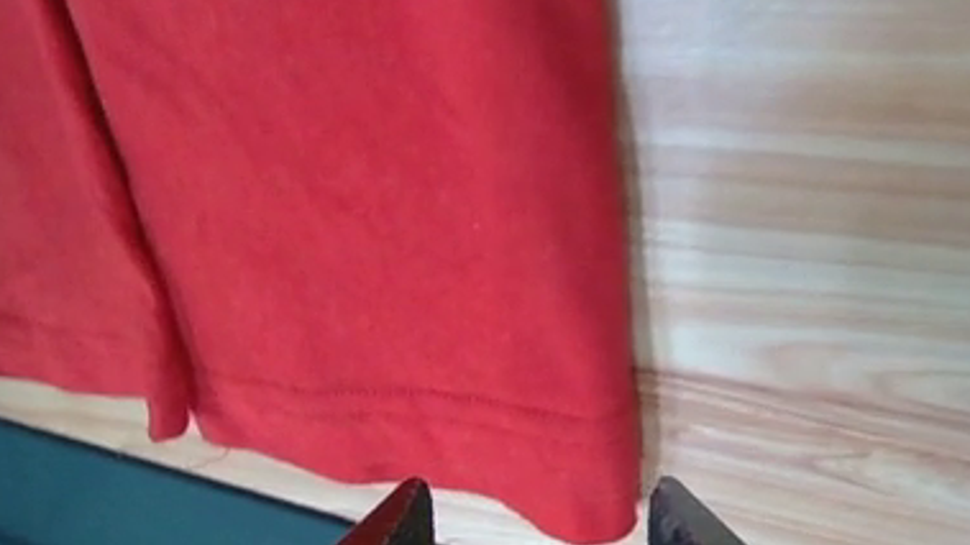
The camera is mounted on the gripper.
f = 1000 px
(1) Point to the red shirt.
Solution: <303, 85>
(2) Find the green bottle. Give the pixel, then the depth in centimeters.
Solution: The camera can't see the green bottle from here.
